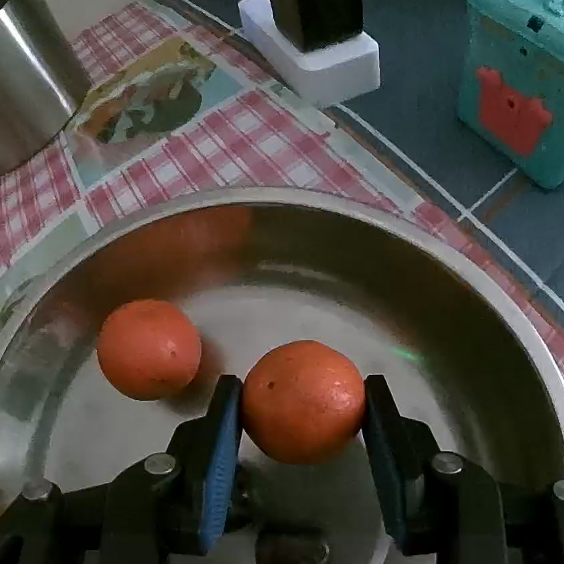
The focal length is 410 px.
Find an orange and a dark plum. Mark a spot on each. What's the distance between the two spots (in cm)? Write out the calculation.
Orange: at (302, 401), depth ≈ 10.2 cm
Dark plum: at (293, 558), depth ≈ 10.9 cm
Gap across the image ≈ 5.7 cm
Depth gap = 10.9 - 10.2 = 0.7 cm
Straight-line distance = sqrt(gap across the image^2 + depth gap^2) = sqrt(5.7^2 + 0.7^2) = 5.7 cm
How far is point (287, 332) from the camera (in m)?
0.160
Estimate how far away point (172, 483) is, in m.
0.073
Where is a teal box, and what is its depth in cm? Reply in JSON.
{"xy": [546, 68], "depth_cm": 12.4}
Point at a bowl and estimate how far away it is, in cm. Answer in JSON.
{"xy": [528, 333], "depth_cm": 11.5}
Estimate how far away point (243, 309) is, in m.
0.166
